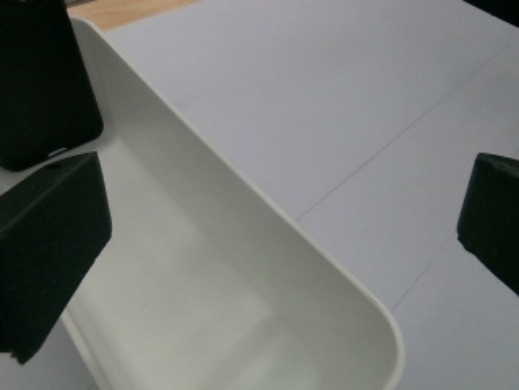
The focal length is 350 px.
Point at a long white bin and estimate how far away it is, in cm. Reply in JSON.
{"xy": [216, 306], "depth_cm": 22.4}
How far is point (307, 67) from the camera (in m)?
0.393
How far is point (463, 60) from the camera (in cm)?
44.7
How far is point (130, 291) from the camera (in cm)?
22.1
